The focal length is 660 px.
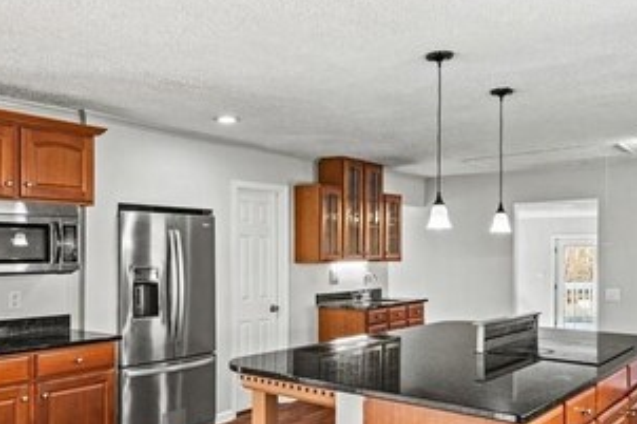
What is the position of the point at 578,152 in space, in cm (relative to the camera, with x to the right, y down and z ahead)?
(242, -54, 623)

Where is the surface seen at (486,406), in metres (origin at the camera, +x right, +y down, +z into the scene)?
(0.55, 0.64, 2.13)

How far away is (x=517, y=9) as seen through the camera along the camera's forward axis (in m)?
2.60

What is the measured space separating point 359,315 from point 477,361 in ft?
10.6

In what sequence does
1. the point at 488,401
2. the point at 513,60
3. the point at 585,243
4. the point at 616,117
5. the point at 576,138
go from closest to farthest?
the point at 488,401 < the point at 513,60 < the point at 616,117 < the point at 576,138 < the point at 585,243

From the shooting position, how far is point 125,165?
15.6 ft

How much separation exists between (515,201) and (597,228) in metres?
0.92

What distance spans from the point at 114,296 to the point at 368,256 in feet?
9.59

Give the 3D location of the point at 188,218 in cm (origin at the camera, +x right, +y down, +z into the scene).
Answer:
(-99, 6, 506)

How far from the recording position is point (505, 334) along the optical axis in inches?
132

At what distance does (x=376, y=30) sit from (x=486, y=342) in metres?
1.55

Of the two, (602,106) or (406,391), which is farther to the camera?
(602,106)

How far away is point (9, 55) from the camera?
322 cm

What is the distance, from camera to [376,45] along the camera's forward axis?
304 cm

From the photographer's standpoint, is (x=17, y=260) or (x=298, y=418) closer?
(x=17, y=260)

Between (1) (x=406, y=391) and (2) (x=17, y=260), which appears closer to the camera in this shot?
(1) (x=406, y=391)

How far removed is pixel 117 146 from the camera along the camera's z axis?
4715 millimetres

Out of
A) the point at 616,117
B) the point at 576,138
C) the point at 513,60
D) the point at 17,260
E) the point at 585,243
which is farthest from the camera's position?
the point at 585,243

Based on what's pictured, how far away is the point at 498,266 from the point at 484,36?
5.15 m

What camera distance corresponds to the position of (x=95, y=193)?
4.52m

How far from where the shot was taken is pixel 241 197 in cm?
574

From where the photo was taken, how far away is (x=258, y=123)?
4817 millimetres

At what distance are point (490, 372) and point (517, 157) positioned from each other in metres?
4.06
